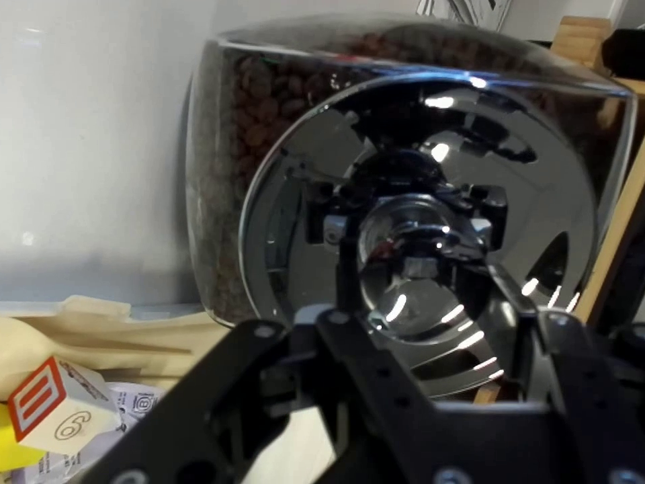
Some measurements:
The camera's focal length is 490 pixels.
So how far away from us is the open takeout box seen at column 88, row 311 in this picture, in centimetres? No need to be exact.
Estimated at 23 cm.

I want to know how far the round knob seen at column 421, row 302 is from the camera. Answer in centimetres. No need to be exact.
It's 18 cm away.

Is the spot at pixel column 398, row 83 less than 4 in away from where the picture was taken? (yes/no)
no

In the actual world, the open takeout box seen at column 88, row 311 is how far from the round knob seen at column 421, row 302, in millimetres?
Looks like 152 mm.

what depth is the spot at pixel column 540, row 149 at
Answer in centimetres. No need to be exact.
18 cm from the camera.

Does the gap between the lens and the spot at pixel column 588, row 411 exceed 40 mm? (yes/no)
yes

